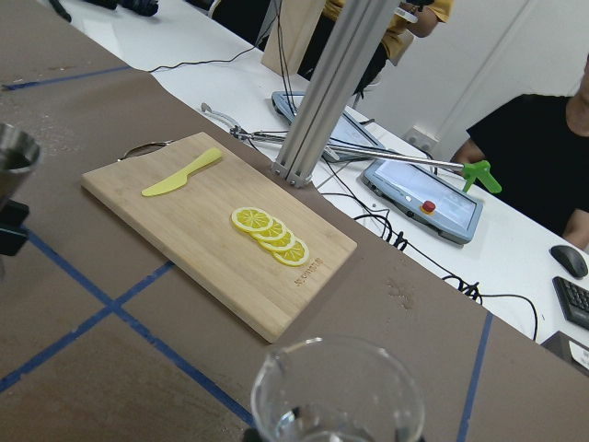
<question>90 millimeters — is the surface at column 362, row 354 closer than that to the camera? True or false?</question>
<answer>false</answer>
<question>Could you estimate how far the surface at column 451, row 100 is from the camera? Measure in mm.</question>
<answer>2374</answer>
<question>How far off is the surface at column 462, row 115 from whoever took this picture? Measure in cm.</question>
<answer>238.1</answer>
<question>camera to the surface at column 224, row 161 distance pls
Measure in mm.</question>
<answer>691</answer>
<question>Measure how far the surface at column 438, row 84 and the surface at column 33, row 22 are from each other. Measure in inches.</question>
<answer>80.8</answer>
